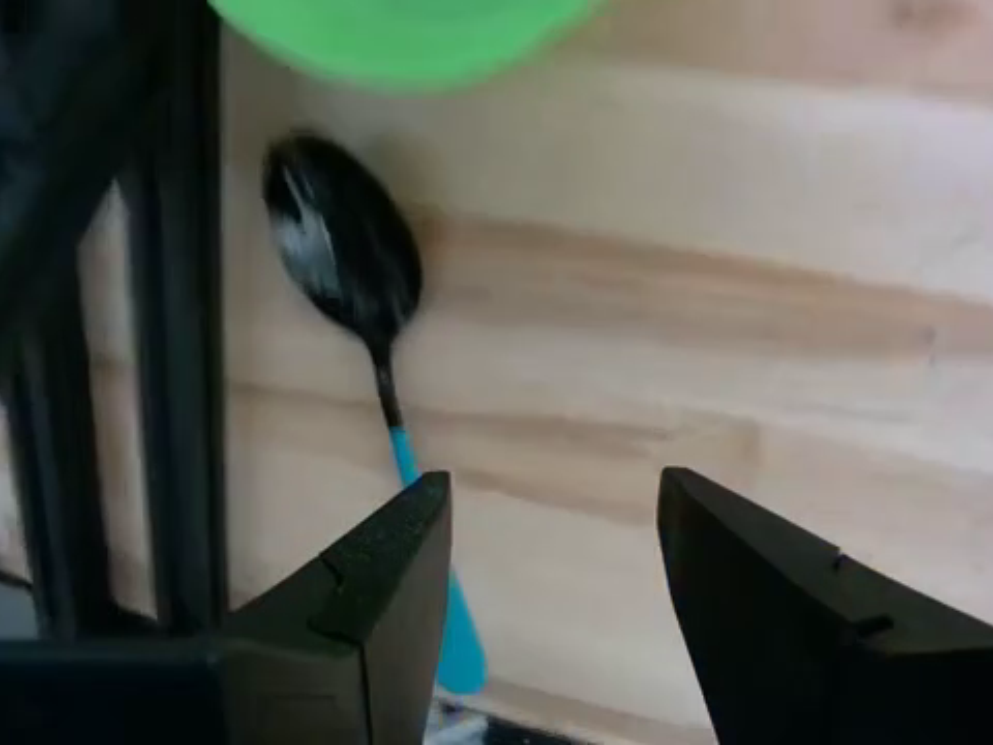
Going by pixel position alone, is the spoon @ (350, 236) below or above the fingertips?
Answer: above
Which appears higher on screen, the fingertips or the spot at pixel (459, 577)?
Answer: the fingertips
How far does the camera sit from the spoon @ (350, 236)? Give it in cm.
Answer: about 19.0 cm
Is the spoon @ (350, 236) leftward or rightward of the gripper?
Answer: left
